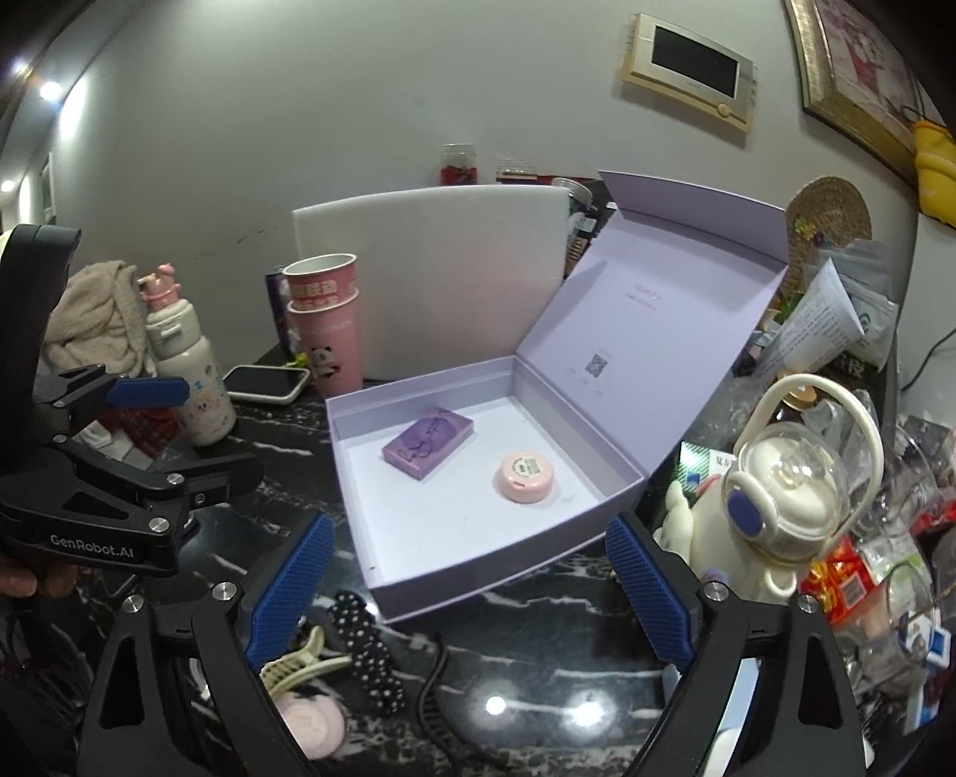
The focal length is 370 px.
The true width of the round pink compact is 5.3 cm.
The vector from the round pink compact at x=526, y=477 to the dotted black clip at x=368, y=652 has a length of 19.5 cm.
Between the dotted black clip and the purple palette, the one that comes first in depth is the dotted black clip.
The photo places the round pink compact at a depth of 31.7 cm.
